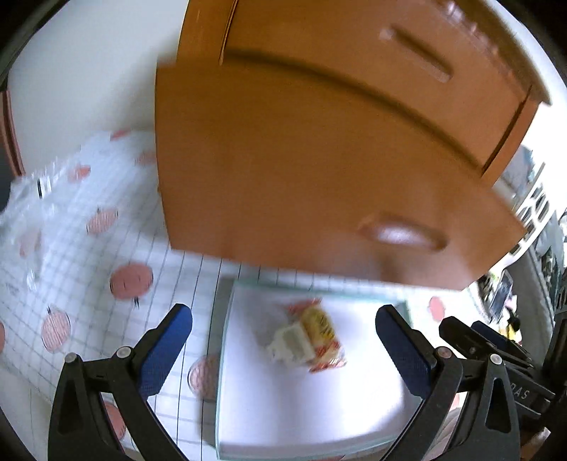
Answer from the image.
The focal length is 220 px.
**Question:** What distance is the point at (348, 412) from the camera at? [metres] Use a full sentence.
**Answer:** Measured from the camera, the point at (348, 412) is 0.221m away.

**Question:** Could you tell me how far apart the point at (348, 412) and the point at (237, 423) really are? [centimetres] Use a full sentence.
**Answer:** As the crow flies, the point at (348, 412) to the point at (237, 423) is 14.8cm.

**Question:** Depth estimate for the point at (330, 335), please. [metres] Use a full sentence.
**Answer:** The point at (330, 335) sits 0.264m from the camera.

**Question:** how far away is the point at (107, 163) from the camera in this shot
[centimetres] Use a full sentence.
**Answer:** The distance between the lens and the point at (107, 163) is 38.0cm.

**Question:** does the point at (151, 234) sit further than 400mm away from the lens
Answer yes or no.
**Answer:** No.

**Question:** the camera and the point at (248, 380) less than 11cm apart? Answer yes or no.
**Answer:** No.

